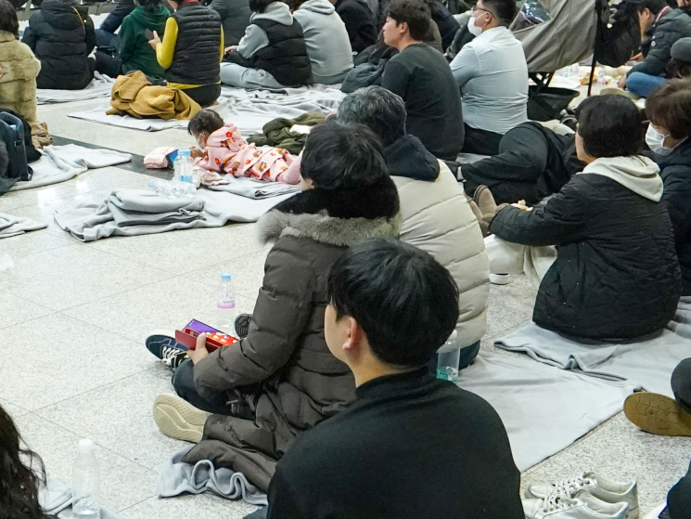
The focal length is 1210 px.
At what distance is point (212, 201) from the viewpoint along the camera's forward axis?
259 inches

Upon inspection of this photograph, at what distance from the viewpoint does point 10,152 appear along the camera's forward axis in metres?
6.61

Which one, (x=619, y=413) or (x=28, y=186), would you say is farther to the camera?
(x=28, y=186)

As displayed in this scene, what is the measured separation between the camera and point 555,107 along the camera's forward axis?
8.68 metres

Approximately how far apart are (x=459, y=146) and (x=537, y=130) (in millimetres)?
582

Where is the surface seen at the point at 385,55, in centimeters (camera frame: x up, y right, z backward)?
(142, 26, -858)

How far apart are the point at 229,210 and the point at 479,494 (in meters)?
4.52

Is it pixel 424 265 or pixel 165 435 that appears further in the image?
pixel 165 435

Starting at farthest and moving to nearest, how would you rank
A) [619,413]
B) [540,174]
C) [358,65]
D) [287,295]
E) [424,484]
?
[358,65] > [540,174] > [619,413] > [287,295] > [424,484]

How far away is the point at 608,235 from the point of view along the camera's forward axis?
4.66 m

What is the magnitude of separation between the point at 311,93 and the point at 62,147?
270 cm

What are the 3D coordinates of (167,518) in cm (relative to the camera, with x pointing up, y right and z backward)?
(-72, -50, -335)

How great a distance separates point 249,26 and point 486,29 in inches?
113

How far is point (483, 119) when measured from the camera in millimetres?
7241

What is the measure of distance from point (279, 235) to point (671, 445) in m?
1.50

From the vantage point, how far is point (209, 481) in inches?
138

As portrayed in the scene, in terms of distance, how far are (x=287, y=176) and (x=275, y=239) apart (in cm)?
332

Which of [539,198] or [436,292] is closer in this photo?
[436,292]

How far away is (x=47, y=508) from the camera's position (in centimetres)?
324

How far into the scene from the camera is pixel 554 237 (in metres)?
4.64

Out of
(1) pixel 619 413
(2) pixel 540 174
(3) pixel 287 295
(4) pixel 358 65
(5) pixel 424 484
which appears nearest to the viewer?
(5) pixel 424 484

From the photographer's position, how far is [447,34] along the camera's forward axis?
9.70m

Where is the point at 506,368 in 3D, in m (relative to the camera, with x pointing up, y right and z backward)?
(-0.39, 0.57, -4.58)
